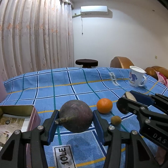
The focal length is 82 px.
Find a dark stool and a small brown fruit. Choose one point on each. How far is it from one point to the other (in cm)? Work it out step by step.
Dark stool: pixel (86, 63), depth ≈ 197.0 cm
Small brown fruit: pixel (116, 120), depth ≈ 17.0 cm
Offset across the image ≈ 79.4 cm
Depth offset = 197.0 − 17.0 = 180.0 cm
Distance = √(offset across the image² + depth offset²) = √(79.4² + 180.0²) = 196.7 cm
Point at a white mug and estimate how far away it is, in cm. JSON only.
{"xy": [136, 76], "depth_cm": 33.1}
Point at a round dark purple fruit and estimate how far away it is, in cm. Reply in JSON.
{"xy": [76, 116], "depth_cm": 9.6}
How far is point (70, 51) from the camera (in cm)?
222.2
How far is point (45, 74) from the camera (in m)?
0.377
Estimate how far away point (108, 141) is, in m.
0.062
